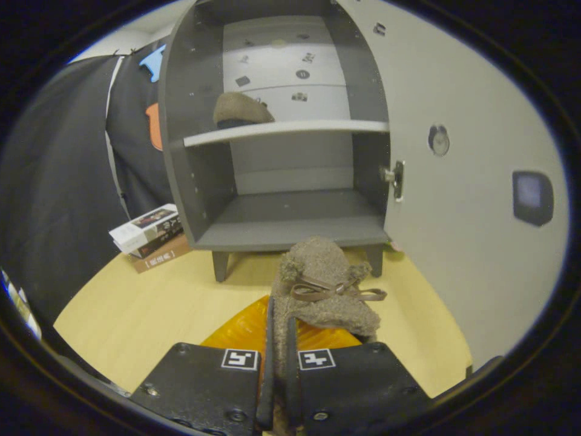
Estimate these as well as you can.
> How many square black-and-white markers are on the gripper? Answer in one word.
Two
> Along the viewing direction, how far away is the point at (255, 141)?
17.9 inches.
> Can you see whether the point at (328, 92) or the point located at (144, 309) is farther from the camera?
The point at (328, 92).
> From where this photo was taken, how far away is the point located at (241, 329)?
3.6 inches.
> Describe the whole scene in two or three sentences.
A gripper holds a fuzzy brown item with a bow in front of an open grey cabinet on a pale wooden surface. Another brown item sits on the cabinet's shelf, and a couple of boxes are stacked to the left. A black curtain hangs on the left, and the light-coloured door on the right has stickers or small items on it.
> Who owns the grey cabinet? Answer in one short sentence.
I can't tell from the photo who owns it.
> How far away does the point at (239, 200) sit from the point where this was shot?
18.2 inches.
